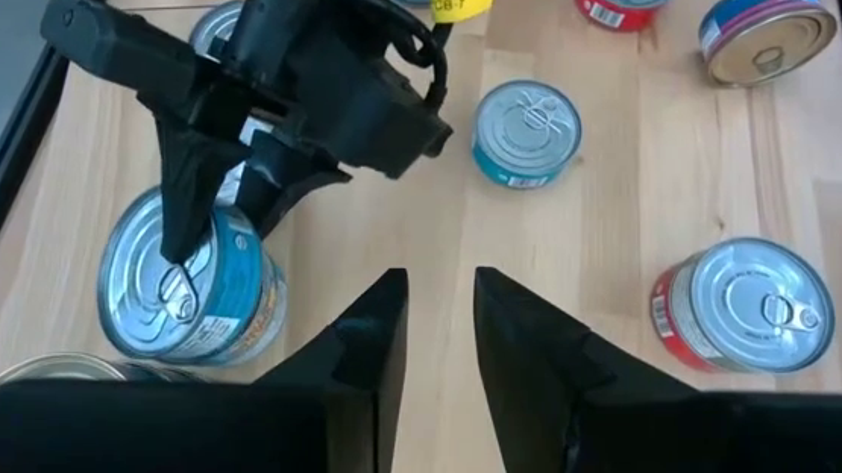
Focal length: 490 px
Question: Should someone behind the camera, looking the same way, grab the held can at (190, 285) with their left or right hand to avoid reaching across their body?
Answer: left

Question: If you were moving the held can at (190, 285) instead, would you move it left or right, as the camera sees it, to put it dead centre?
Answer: right

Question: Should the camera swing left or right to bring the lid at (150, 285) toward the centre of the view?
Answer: left

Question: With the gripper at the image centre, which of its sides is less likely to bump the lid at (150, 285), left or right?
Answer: right

